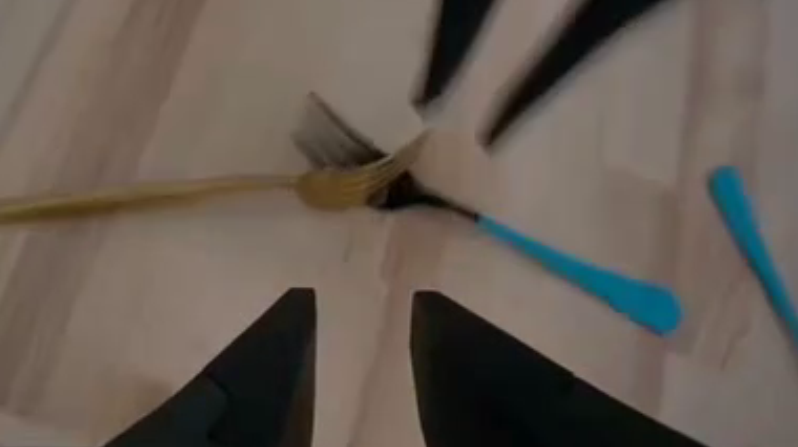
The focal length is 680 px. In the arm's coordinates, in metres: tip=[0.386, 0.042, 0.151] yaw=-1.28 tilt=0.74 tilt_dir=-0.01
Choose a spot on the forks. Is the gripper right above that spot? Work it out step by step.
Forks: at (349, 185)
Going straight down, the gripper lands at: (231, 400)
Gap right in the picture ≈ 0.045 m
Gap up in the picture ≈ 0.088 m
Picture right, in the arm's axes = (cos(yaw), sin(yaw)) = (cos(-1.28), sin(-1.28)) = (0.287, -0.958)
Picture up, in the arm's axes = (-sin(yaw), cos(yaw)) = (0.958, 0.287)
Move = gap right × picture right + gap up × picture up = 0.045 × (0.287, -0.958) + 0.088 × (0.958, 0.287) = (0.097, -0.018) m
Goal = tip + move = (0.386, 0.042) + (0.097, -0.018) = (0.483, 0.024) m
Distance to move = √(0.097² + (-0.018)²) = 0.099 m
Lined up (within 0.02 m)? 0.099 ≥ 0.02, so no
